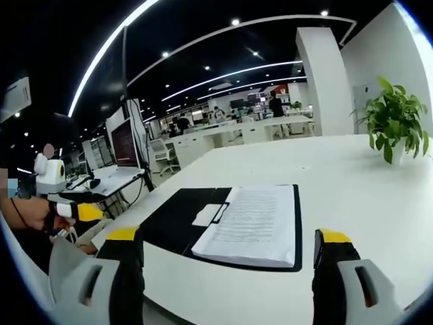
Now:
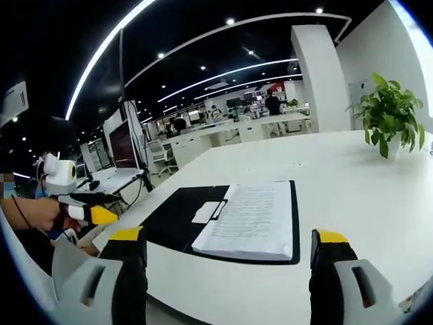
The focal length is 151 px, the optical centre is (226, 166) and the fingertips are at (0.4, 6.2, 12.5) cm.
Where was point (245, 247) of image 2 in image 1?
[246, 252]
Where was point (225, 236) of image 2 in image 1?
[226, 240]
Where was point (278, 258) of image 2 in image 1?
[280, 265]
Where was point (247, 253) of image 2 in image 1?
[249, 259]
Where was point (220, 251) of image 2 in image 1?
[220, 255]
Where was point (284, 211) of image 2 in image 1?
[287, 216]
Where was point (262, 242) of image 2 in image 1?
[264, 248]
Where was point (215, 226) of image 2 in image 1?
[216, 229]
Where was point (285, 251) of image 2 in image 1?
[287, 258]
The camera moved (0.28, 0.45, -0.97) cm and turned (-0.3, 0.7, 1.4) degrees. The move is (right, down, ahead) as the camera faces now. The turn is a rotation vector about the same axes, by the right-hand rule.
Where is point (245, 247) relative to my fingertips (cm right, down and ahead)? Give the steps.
Match in image 1: (246, 252)
Lens distortion: too large to triangulate
Estimated depth: about 26.8 cm
Right of the camera: about 3.8 cm
Down from the camera: about 16.1 cm
From the fingertips = (right, down, depth) - fingertips = (3.8, 16.1, 26.8) - (0.4, 6.2, 12.5) = (3.4, 9.9, 14.3) cm
Is that point where the fingertips would close? no
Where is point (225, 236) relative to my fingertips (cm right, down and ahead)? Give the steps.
Match in image 1: (226, 240)
Lens distortion: small
Corrected for the turn = (226, 240) rotated by (0.3, -0.7, -1.4) degrees = (226, 239)
Parallax in y = 239 - 236 = 3 px, too small to triangulate
Estimated depth: about 31.4 cm
Right of the camera: about -0.2 cm
Down from the camera: about 15.6 cm
From the fingertips = (right, down, depth) - fingertips = (-0.2, 15.6, 31.4) - (0.4, 6.2, 12.5) = (-0.6, 9.4, 18.9) cm
Is that point where the fingertips would close? no
